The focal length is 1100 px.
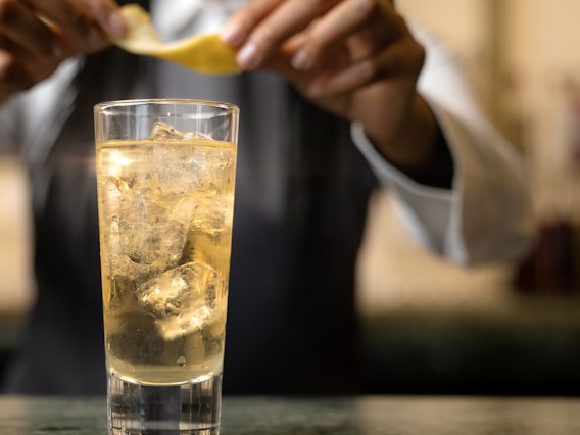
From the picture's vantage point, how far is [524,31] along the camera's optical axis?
138 inches

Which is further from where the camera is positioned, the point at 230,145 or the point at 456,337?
the point at 456,337

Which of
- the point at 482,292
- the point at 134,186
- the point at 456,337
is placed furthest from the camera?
the point at 482,292

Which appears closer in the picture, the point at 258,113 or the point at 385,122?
the point at 385,122

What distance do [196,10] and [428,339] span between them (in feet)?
2.80

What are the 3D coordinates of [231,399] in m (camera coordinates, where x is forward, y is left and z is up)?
(1.02, 0.05, -0.17)

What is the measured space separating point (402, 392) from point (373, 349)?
0.11m

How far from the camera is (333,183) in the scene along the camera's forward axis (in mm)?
1649

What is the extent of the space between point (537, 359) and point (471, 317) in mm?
151

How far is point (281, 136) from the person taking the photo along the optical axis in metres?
1.64

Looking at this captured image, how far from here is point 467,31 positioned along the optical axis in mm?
3529

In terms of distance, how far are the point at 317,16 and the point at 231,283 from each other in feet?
2.00

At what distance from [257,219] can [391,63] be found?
1.75ft

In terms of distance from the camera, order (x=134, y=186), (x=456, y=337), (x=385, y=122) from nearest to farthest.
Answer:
(x=134, y=186)
(x=385, y=122)
(x=456, y=337)

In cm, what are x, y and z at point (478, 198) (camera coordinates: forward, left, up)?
(142, -24, 2)

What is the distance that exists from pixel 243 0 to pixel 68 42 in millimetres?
660

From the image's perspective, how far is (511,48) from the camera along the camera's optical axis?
11.5 ft

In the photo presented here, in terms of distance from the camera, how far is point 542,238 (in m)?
2.97

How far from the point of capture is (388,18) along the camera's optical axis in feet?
3.41

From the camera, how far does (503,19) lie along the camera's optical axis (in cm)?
352

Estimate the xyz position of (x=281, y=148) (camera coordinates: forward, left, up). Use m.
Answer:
(1.63, 0.01, 0.10)

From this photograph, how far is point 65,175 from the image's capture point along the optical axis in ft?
5.12

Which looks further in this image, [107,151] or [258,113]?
[258,113]
